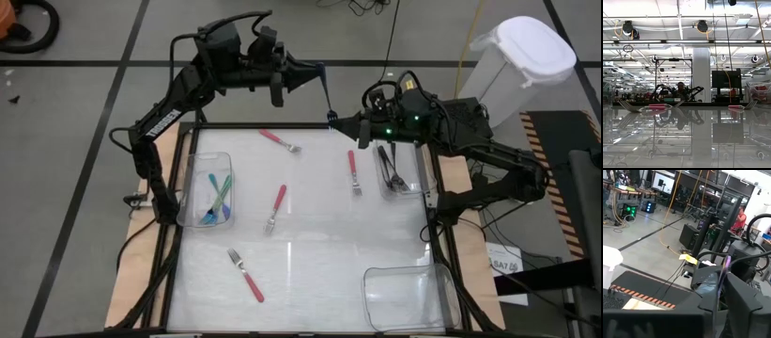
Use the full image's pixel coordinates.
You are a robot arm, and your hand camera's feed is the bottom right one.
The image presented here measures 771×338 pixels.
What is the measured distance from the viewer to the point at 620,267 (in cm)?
261.4

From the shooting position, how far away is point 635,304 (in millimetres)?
814

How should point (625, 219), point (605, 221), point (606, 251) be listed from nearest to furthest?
1. point (606, 251)
2. point (605, 221)
3. point (625, 219)

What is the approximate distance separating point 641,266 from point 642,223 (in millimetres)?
2589

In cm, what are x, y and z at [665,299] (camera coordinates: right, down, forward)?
(-28.1, 63.0, 211.5)

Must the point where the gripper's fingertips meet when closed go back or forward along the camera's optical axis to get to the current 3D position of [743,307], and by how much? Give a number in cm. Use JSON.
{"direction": "back", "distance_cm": 4.2}

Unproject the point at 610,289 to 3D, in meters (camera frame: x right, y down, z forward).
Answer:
(-0.587, 0.274, 1.248)

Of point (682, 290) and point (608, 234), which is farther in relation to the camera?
point (608, 234)

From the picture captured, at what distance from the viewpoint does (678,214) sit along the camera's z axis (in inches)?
240.46

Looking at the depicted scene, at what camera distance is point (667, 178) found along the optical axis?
547.6cm

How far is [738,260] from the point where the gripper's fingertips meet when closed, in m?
0.171

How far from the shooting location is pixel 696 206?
5.690 meters

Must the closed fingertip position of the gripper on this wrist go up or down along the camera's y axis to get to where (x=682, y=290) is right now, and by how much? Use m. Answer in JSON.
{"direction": "down", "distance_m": 0.562}

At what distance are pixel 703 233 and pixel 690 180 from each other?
16.694 ft

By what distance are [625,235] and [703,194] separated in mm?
3081

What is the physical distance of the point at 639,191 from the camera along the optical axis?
5.215 m

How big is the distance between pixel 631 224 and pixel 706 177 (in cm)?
292.3

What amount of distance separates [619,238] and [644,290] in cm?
180.7

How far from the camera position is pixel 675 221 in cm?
612.3

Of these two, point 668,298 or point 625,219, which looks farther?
point 625,219

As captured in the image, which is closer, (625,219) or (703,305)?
(703,305)

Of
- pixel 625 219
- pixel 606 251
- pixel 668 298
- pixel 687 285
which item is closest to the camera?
pixel 606 251

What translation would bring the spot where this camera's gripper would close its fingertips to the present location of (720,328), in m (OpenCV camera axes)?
(0.023, 0.085, 0.098)

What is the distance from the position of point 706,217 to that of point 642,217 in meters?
5.046

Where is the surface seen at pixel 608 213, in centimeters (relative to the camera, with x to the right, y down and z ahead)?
(-213.6, -111.1, 445.9)

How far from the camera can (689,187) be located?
555.3cm

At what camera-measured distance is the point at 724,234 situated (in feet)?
3.271
